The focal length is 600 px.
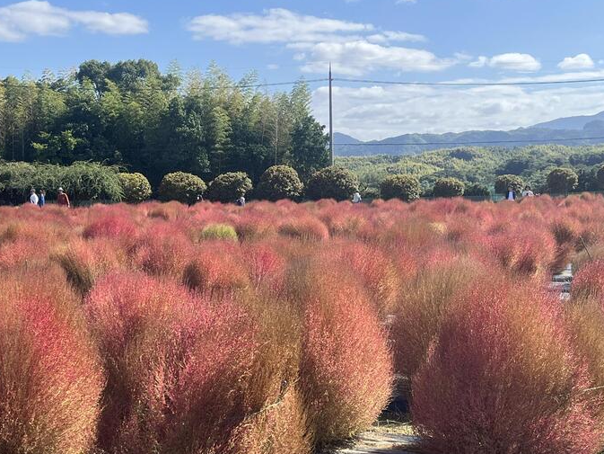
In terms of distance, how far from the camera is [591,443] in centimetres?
368

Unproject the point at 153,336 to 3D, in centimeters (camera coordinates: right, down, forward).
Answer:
(-82, 61, 332)

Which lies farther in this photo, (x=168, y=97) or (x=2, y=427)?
(x=168, y=97)

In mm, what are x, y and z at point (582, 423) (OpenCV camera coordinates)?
(1686, 1183, 3589)

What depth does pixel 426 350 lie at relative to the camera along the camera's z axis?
469cm

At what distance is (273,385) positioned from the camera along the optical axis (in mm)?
3275

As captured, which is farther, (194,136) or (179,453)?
(194,136)

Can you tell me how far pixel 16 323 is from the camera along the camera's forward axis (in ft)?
10.00

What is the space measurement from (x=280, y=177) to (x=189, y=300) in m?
30.0

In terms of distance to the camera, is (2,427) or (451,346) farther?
(451,346)

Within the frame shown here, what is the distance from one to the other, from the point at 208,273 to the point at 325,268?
1.93m

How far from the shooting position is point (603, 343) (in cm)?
406

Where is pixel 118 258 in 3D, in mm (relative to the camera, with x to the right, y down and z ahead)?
(-2409, 413, 7856)

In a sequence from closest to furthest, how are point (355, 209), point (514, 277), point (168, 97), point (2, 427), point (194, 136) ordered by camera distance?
point (2, 427) < point (514, 277) < point (355, 209) < point (194, 136) < point (168, 97)

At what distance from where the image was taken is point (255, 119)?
44.6 m

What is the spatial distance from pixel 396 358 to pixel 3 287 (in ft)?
10.5

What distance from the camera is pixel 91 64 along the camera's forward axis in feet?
252

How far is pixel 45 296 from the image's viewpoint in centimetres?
349

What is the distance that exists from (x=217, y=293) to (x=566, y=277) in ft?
27.9

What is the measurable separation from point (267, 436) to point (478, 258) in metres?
4.49

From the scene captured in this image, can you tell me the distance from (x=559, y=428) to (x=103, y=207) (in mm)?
17220

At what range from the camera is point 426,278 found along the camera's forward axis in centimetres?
546

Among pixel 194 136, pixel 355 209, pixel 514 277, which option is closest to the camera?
pixel 514 277
